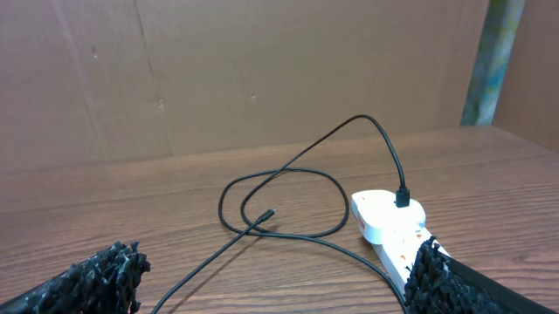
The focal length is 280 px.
Q1. Where along the depth axis is pixel [466, 296], counting from the camera?
A1. 0.069 metres.

Q2. distance camera pixel [338, 132]
A2. 0.632 metres.

Q3. When you look at this picture and think about how far things are from the camera, which would you say is nearer, pixel [545, 213] or pixel [93, 296]?
A3. Pixel [93, 296].

